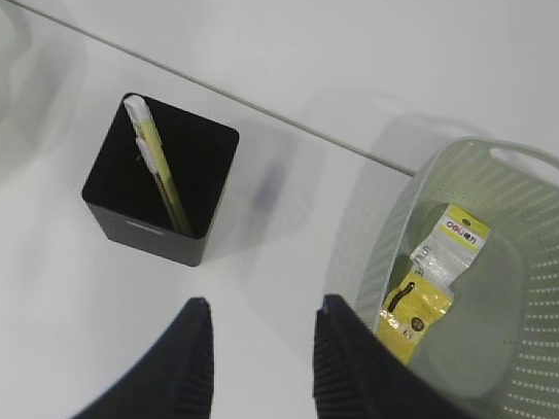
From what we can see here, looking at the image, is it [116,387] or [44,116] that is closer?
[116,387]

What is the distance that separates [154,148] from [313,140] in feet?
0.530

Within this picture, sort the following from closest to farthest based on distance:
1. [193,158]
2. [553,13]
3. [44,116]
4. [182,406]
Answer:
[182,406], [193,158], [44,116], [553,13]

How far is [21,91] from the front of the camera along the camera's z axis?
394 millimetres

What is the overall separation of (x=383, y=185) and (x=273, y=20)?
176 millimetres

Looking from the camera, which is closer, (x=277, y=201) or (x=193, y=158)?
(x=193, y=158)

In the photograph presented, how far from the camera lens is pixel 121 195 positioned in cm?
32.1

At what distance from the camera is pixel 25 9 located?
41.4 cm

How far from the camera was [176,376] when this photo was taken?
82 mm

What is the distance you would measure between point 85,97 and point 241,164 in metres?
0.135

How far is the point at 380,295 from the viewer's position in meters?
0.308

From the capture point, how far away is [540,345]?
0.384m

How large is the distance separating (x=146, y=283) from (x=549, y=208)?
0.306 meters

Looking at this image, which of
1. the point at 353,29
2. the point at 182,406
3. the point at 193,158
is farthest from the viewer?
the point at 353,29

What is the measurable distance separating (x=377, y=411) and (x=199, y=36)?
40.9 centimetres

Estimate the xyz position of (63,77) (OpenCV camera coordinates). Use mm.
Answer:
(-174, -106, 403)

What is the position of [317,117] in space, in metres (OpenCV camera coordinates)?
(0.032, -0.078, 0.432)

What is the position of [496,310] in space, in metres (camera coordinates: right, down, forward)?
(0.172, 0.080, 0.410)

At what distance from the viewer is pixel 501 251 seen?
0.425 metres

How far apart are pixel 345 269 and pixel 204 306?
0.299 m

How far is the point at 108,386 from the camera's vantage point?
35.1 centimetres

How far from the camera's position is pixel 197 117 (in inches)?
12.06

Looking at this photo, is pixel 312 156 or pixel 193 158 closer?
pixel 193 158
